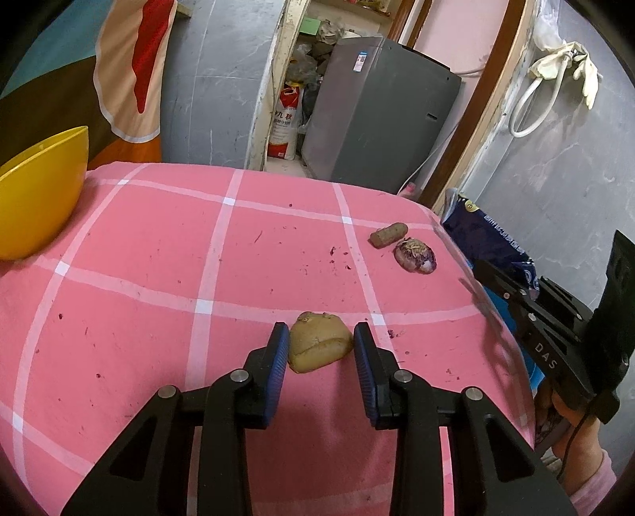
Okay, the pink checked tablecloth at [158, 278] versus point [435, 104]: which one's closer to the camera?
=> the pink checked tablecloth at [158, 278]
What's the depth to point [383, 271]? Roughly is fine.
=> 185mm
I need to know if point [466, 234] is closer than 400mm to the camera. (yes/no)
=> yes
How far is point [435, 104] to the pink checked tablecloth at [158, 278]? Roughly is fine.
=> 1227mm
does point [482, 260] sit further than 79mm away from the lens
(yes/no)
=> yes
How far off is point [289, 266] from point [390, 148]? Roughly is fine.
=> 1061mm
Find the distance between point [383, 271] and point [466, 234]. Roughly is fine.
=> 80mm
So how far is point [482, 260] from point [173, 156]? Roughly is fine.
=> 660mm
